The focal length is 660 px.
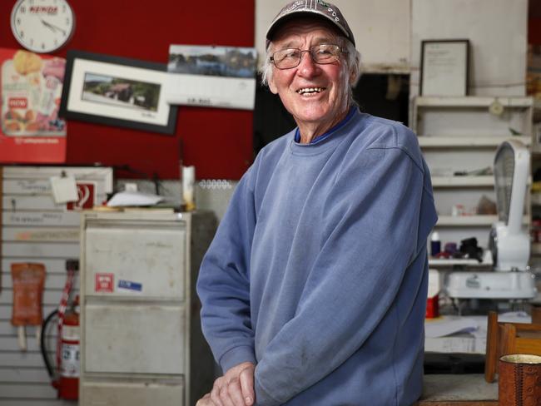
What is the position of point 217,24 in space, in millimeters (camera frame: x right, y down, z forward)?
(-350, -1182, 4348)

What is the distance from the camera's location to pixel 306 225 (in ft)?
4.70

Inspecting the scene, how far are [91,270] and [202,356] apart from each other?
2.75 feet

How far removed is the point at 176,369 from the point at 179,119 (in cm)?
167

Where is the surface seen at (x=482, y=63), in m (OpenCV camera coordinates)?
(1.39, -0.92, 4.31)

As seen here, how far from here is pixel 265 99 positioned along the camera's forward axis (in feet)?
14.9

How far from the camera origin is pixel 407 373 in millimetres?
1392

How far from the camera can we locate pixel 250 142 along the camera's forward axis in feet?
14.3

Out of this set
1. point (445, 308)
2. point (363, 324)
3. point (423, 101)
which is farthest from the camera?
point (423, 101)

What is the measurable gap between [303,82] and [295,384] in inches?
27.5

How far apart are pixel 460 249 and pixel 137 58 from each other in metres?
2.39

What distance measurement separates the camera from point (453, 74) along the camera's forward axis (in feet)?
13.7

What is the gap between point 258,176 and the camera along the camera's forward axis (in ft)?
5.62

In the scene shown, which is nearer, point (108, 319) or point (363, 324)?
point (363, 324)

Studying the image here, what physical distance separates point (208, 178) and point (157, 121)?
504mm

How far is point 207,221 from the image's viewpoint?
403cm

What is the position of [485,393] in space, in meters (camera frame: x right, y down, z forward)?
(0.54, 0.48, 1.66)

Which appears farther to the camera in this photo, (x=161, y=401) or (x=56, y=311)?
(x=56, y=311)

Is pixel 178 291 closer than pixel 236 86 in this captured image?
Yes

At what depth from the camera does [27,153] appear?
4.29 m

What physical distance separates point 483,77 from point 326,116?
309 cm

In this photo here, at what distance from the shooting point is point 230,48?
4.30m

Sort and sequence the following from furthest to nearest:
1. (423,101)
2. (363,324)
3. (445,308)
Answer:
(423,101) → (445,308) → (363,324)
